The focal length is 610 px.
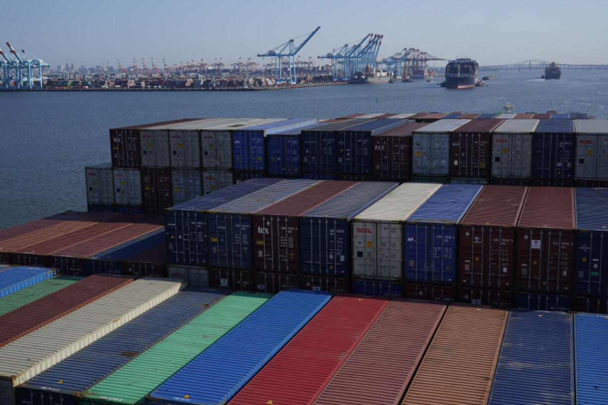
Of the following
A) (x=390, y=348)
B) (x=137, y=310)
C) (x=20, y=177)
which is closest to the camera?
(x=390, y=348)

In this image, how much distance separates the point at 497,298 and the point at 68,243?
22.9 meters

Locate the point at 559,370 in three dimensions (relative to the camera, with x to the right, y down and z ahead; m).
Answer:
(7.68, 5.04, 18.48)

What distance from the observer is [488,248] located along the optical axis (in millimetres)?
24172

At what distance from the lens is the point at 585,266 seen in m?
23.2

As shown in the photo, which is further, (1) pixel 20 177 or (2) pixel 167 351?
(1) pixel 20 177

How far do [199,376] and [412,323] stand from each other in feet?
26.4

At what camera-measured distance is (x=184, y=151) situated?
40.8 metres

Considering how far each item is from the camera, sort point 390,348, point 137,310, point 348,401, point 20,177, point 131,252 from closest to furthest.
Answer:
point 348,401 → point 390,348 → point 137,310 → point 131,252 → point 20,177

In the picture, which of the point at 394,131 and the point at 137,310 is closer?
the point at 137,310

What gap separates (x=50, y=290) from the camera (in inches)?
1090

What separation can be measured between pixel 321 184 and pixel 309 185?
2.69ft

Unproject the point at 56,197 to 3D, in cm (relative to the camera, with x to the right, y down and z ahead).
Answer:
(-2601, -57, 6462)

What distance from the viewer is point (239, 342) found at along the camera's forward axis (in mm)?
20922

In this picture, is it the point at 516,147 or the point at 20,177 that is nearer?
the point at 516,147

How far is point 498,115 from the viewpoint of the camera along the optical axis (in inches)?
2183

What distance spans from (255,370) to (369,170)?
21.0 metres

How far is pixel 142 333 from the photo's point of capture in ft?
72.7

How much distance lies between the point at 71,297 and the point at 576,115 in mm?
43966

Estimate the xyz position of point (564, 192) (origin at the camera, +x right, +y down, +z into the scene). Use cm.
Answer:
(1276, -51, 3008)

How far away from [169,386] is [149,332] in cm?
466

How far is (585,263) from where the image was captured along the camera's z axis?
23.2 m

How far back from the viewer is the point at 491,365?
18.9m
